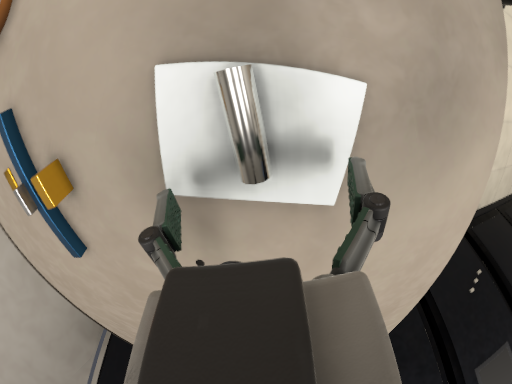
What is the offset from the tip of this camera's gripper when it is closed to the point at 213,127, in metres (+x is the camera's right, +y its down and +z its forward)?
(-0.038, -0.049, 0.010)

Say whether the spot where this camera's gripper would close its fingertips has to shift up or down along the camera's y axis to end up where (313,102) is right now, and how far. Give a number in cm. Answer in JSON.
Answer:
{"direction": "up", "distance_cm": 6.8}

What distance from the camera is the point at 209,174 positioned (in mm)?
193

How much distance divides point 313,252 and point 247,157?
182 millimetres

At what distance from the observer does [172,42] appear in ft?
0.437

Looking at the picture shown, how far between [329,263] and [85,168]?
361 mm

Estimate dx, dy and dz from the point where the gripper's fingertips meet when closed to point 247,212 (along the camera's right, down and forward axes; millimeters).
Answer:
(-12, 28, 73)

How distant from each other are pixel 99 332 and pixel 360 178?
4451mm

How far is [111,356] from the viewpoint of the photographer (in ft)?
3.152

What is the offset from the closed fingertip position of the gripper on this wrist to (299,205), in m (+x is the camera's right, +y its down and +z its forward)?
(0.046, 0.020, 0.068)

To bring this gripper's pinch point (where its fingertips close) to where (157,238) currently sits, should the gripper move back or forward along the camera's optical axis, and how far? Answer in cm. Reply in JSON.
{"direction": "back", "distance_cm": 4.9}

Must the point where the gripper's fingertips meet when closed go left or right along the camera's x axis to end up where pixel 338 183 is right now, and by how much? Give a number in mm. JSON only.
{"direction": "right", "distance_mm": 81}

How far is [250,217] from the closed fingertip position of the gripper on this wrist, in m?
0.085

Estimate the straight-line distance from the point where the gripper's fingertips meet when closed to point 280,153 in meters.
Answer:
0.042

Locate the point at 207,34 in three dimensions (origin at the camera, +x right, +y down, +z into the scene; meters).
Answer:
(-0.039, -0.127, 0.132)

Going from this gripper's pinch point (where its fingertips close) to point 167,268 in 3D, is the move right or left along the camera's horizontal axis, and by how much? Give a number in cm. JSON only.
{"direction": "left", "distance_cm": 4.5}

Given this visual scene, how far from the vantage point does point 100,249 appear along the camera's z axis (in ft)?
0.928

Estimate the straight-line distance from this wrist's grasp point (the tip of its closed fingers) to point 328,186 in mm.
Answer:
82

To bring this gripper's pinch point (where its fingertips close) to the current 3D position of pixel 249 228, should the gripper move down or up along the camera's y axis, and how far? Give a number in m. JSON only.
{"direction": "down", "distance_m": 0.048}

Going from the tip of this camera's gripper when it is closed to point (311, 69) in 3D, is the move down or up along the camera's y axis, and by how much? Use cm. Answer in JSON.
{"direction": "up", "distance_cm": 9.7}
